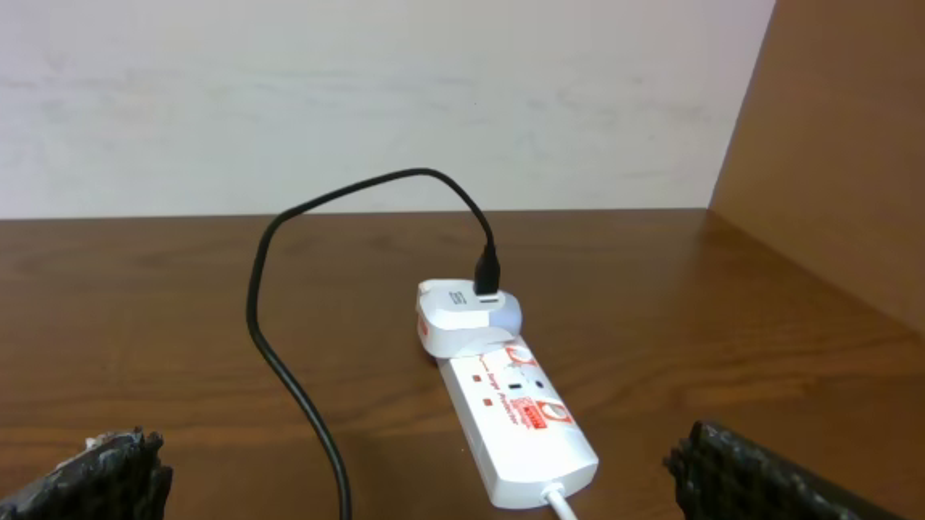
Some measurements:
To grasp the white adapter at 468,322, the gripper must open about 0.069 m.
